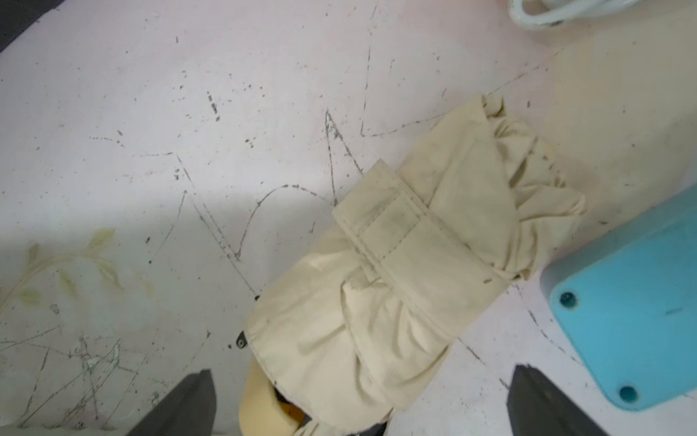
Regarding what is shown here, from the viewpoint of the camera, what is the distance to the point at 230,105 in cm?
22.4

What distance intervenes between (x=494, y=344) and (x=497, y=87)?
0.384 feet

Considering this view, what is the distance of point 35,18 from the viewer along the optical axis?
27.3 cm

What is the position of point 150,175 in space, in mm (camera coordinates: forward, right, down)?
(248, -133, -28)

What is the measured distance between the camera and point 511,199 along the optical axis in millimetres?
122

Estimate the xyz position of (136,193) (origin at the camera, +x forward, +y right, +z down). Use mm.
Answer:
(253, -145, -17)

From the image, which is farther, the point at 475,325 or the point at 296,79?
the point at 296,79

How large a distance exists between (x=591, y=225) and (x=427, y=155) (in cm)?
8.7

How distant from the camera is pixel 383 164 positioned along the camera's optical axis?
0.483 feet

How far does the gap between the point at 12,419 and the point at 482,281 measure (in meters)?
0.38

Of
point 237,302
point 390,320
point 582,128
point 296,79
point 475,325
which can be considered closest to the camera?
point 390,320

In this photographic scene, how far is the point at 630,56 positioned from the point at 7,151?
1.400 ft

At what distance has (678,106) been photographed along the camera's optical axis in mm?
148

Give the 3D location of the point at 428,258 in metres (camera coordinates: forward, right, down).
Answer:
(0.134, 0.029, 0.013)

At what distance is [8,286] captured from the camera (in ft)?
1.00

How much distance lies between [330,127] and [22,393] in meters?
0.32

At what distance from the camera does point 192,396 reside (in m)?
0.09

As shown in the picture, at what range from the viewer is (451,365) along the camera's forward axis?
0.19 m

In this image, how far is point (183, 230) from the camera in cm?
24.1

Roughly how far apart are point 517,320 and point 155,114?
248mm

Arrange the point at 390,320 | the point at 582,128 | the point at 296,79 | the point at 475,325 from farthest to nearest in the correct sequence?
the point at 296,79 → the point at 475,325 → the point at 582,128 → the point at 390,320

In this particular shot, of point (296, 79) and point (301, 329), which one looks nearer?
point (301, 329)

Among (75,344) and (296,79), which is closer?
(296,79)
